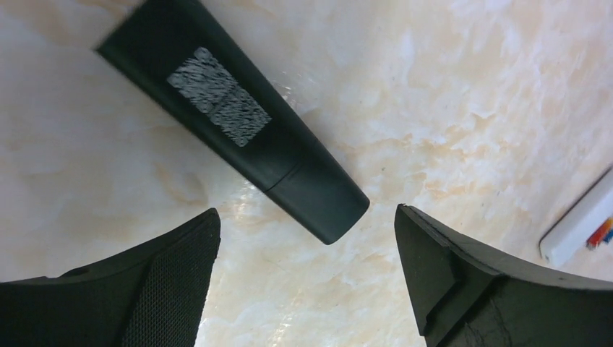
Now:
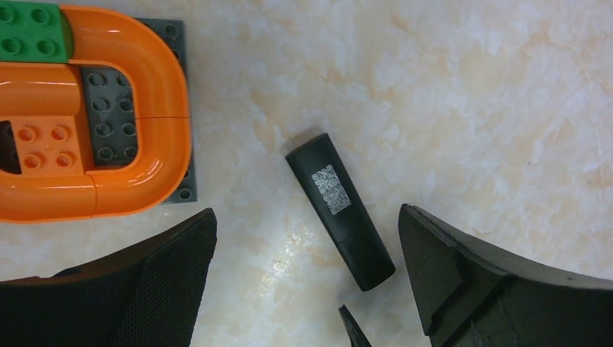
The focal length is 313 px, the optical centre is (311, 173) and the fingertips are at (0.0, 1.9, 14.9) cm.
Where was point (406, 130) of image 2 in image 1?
out of view
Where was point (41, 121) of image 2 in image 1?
out of view
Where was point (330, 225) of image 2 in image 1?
[245, 165]
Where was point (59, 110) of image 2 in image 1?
out of view
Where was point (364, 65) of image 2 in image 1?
out of view
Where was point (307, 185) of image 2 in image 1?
[169, 101]
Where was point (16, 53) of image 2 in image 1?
out of view
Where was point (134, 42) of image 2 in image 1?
out of view
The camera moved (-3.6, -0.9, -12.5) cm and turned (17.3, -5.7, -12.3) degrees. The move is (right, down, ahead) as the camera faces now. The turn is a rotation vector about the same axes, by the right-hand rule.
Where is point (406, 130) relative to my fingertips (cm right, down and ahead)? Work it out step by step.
Match in image 1: out of view, so can't triangulate
Estimated depth ~ 28.3 cm
Right of the camera = (x - centre x) * depth / focal length = (406 - 311) * 28.3 / 313 = 8.6 cm
Down from the camera = (y - centre y) * depth / focal length = (130 - 173) * 28.3 / 313 = -3.9 cm
Offset = (right, down, depth) - fingertips = (8.6, -3.9, 28.3) - (0.0, 1.9, 14.9) = (8.6, -5.8, 13.4) cm
Would the fingertips close on that exact spot? no
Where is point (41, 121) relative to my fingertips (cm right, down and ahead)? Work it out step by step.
Match in image 1: out of view, so can't triangulate
Estimated depth ~ 18.0 cm
Right of the camera ~ -15.8 cm
Down from the camera ~ -3.0 cm
Offset = (right, down, depth) - fingertips = (-15.8, -3.0, 18.0) - (0.0, 1.9, 14.9) = (-15.8, -4.9, 3.1) cm
Would the fingertips close on that exact spot? no
